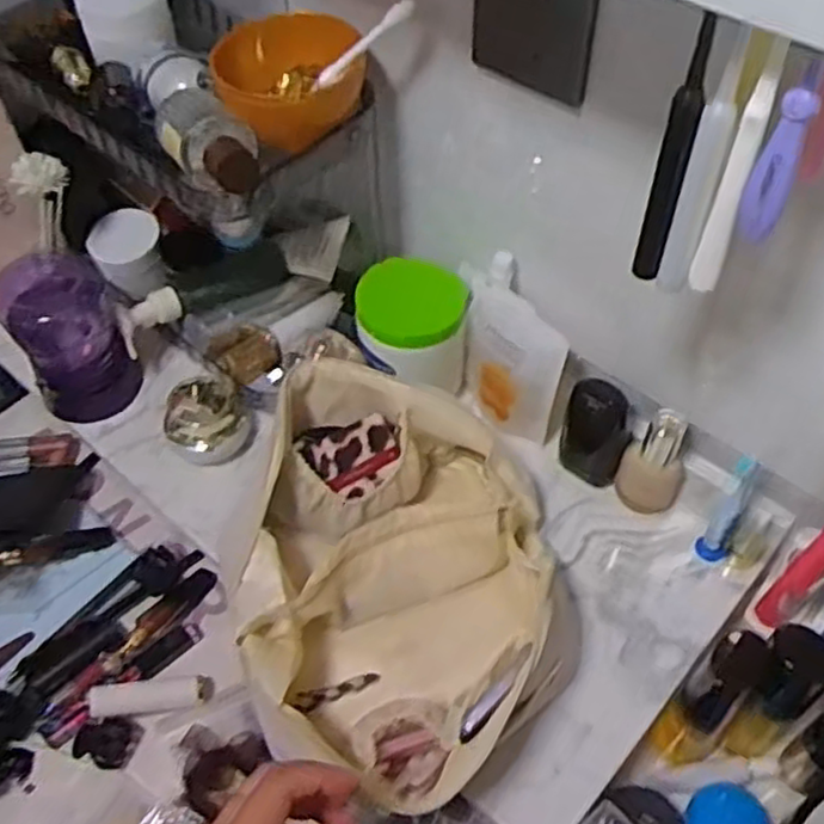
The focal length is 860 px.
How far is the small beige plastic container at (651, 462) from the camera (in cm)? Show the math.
Endpoints: (672, 410), (635, 512)
Real size: about 8.6 cm
Size in pixels = sqrt((672 - 635)^2 + (512 - 410)^2) = 109 px
Depth = focal length * real size / size in pixels = 860 * 8.6 / 109 = 67.9 cm
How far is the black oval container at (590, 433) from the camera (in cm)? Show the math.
Endpoints: (595, 377), (595, 487)
Real size: about 8.9 cm
Size in pixels = 487 - 377 = 110 px
Depth = focal length * real size / size in pixels = 860 * 8.9 / 110 = 69.6 cm
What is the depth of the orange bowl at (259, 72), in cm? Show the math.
Endpoints: (208, 66), (367, 66)
Real size: about 11.3 cm
Size in pixels = 367 - 208 = 159 px
Depth = focal length * real size / size in pixels = 860 * 11.3 / 159 = 61.1 cm
